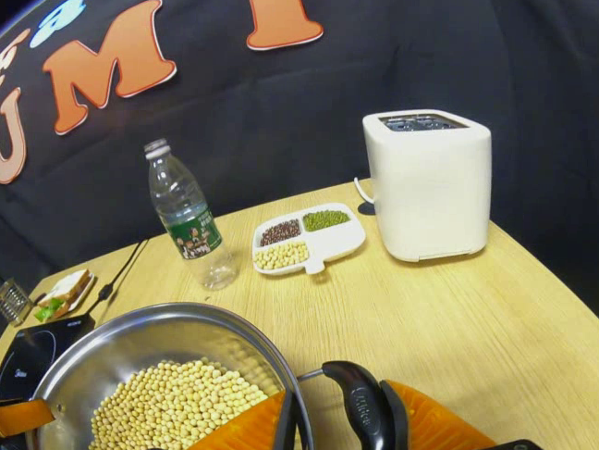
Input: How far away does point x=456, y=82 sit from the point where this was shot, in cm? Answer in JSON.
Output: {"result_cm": 54.1}
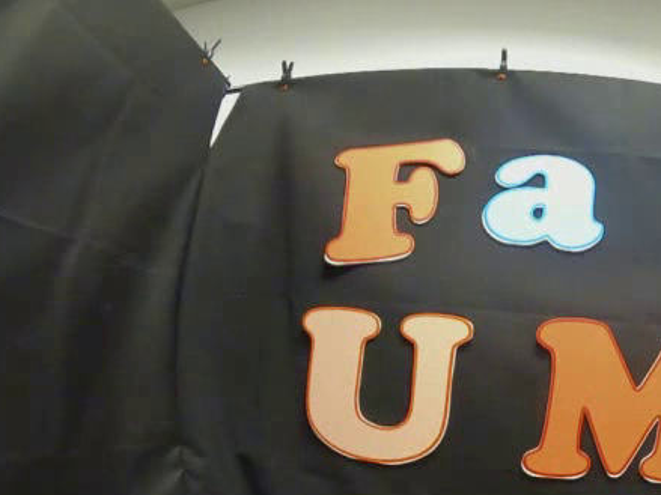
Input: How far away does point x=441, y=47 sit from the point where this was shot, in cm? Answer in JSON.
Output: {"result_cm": 133.4}
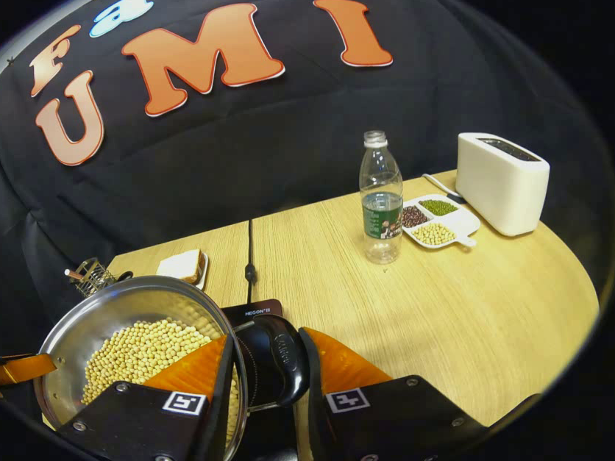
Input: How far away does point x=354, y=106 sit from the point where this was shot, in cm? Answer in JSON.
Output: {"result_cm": 51.9}
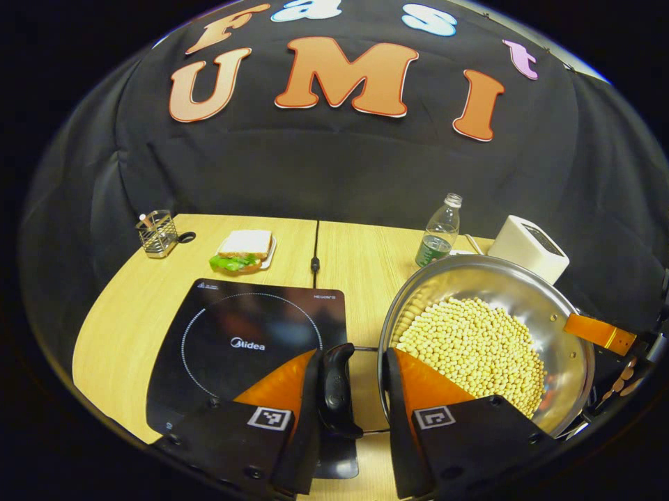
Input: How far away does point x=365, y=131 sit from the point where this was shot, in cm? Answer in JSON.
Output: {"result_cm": 54.1}
